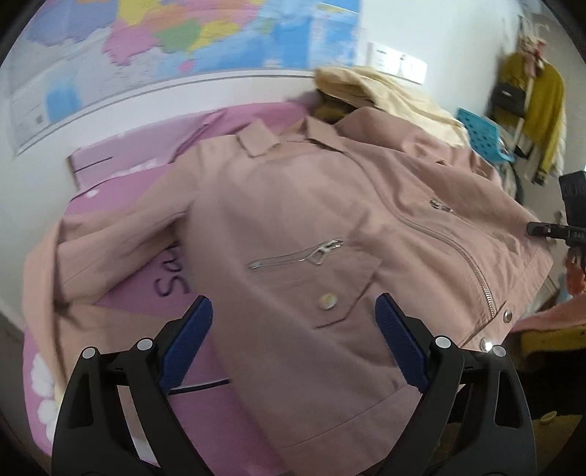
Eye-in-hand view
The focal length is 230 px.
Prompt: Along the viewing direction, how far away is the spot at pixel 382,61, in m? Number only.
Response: 0.453

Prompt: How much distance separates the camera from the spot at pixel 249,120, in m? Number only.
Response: 0.445

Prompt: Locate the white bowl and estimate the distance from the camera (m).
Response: No white bowl in view

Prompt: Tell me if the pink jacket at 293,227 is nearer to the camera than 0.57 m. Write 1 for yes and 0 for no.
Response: 1

